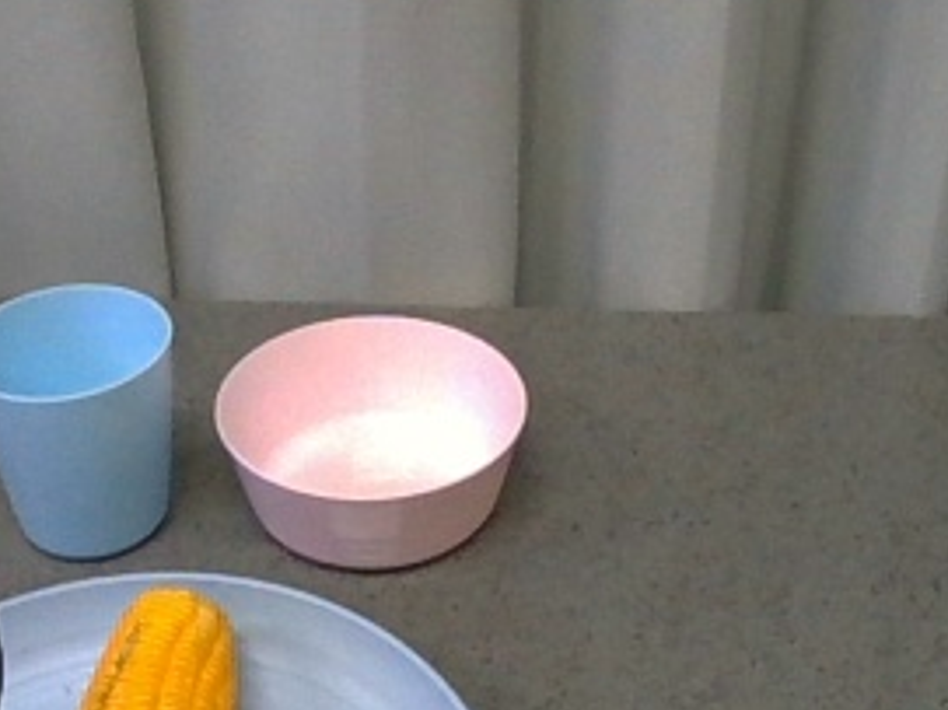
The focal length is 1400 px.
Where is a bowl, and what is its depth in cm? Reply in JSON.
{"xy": [372, 424], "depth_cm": 58.7}
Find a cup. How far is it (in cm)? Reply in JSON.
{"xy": [106, 491], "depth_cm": 50.8}
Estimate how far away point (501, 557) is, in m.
0.53
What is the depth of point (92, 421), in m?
0.49
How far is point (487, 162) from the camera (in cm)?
66.0
